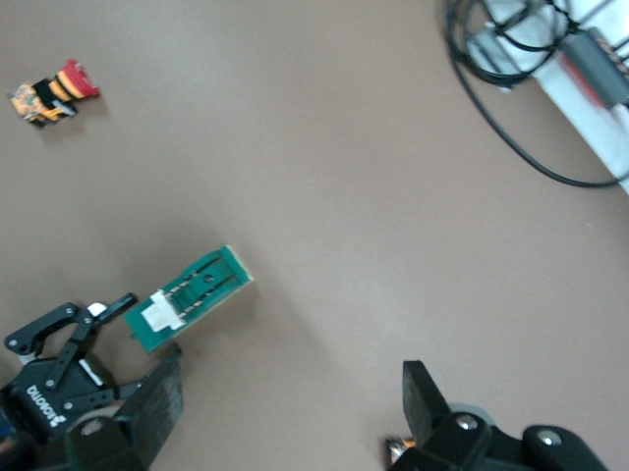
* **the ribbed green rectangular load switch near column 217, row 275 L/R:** left
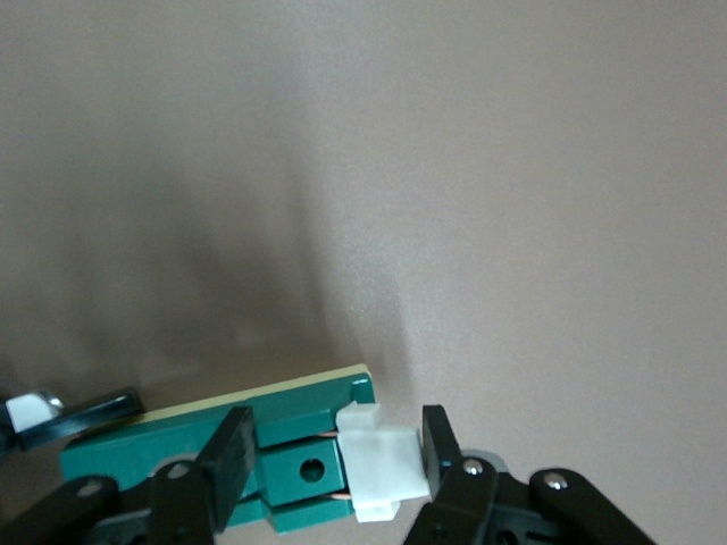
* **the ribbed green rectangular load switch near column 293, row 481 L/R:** left
